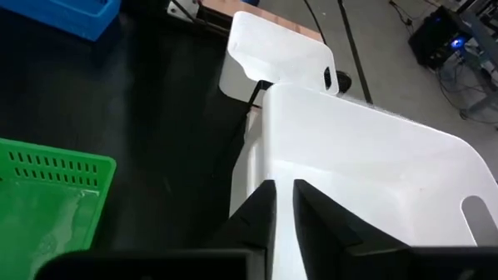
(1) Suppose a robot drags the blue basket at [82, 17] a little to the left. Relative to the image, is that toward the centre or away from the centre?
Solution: Away from the centre
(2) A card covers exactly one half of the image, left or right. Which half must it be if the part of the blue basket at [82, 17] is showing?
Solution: Right
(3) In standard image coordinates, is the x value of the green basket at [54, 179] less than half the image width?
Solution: Yes
